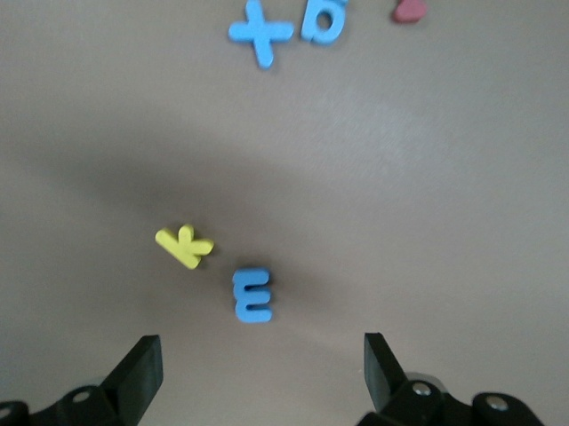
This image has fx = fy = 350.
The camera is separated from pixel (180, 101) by 21.3 centimeters.
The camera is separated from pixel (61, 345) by 24.2 centimeters.
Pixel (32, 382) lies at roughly 24.7 centimeters from the camera.
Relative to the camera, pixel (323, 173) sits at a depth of 22.2 centimeters.
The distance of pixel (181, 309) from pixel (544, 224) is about 25.4 centimeters.
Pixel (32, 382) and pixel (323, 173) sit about 25.6 centimeters from each other.
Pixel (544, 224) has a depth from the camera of 23.0 centimeters.
